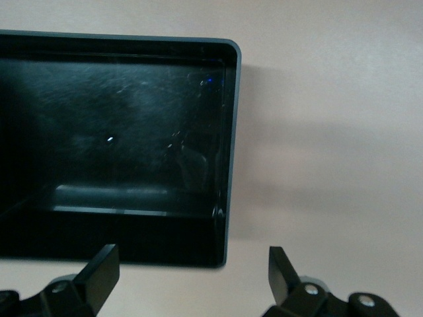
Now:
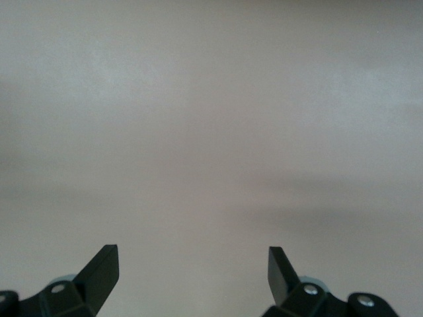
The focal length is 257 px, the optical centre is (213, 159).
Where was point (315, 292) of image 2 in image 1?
on the gripper
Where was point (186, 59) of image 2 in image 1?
[123, 17]
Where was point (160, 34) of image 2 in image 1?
out of view
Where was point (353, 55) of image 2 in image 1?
[405, 24]
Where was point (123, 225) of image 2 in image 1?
hidden
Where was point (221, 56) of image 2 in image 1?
[180, 15]
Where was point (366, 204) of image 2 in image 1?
[384, 247]
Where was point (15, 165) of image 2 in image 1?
out of view
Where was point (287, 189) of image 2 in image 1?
[275, 223]
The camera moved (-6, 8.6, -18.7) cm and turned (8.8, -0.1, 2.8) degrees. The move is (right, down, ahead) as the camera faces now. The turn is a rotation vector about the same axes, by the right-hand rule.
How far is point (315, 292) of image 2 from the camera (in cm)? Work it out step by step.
Match in image 1: it moves with the camera, so can't triangulate
Depth by eye ≈ 10.1 cm
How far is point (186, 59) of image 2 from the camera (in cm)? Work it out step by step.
Match in image 1: (123, 17)
Lens distortion: small
Corrected for the turn = (123, 17) rotated by (-8.8, 0.1, -2.8) degrees = (124, 69)
Shift in x = 124 - 186 = -62 px
Pixels from centre = 124 - 213 = -89 px
Depth = (focal length · move right - pixels from centre · move ahead) / shift = (257 · (-6) - (-89) · (-18.7)) / (-62) = (-1542 - 1664.3) / (-62) = -3206.3 / (-62) = 51.7 cm
